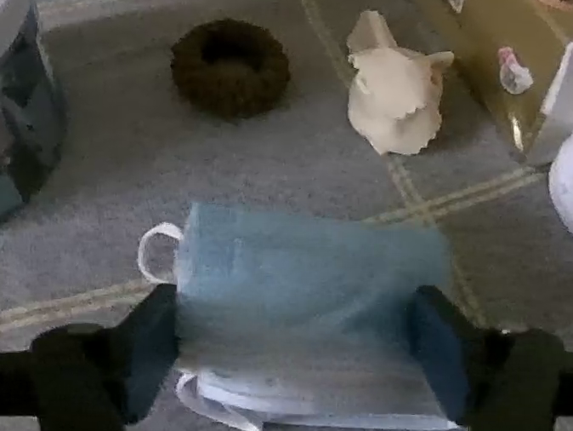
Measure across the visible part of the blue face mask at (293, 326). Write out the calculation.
Real span ≈ 4.6 cm
Opposite edges: (293, 216), (294, 424)
Span in pixels = sqrt((294 - 293)^2 + (424 - 216)^2) = 208 px
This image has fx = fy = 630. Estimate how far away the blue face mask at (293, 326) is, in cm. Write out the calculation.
Distance = focal length * real span / span in pixels = 630 * 4.6 / 208 = 13.9 cm
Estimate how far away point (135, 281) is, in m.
0.189
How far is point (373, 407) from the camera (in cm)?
12.7
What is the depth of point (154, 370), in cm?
11.1
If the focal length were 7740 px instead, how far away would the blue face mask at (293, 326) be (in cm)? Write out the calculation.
Distance = focal length * real span / span in pixels = 7740 * 4.6 / 208 = 171.2 cm
